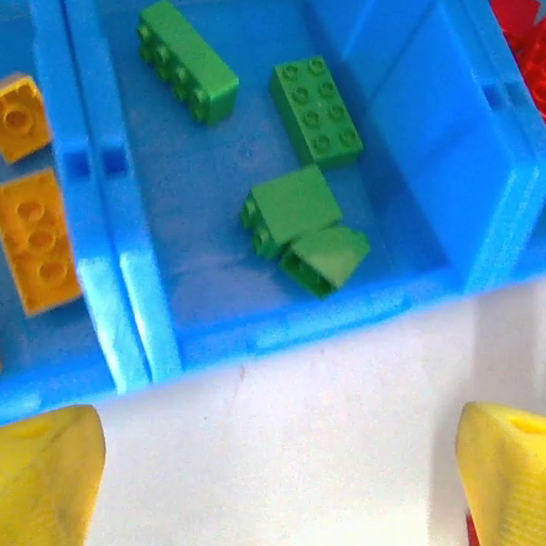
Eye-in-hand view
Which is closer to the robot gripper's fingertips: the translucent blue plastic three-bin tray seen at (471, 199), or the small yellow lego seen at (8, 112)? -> The translucent blue plastic three-bin tray
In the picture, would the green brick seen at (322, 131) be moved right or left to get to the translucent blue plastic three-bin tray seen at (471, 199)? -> Right
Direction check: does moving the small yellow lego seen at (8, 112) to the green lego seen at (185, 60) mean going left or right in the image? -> Right
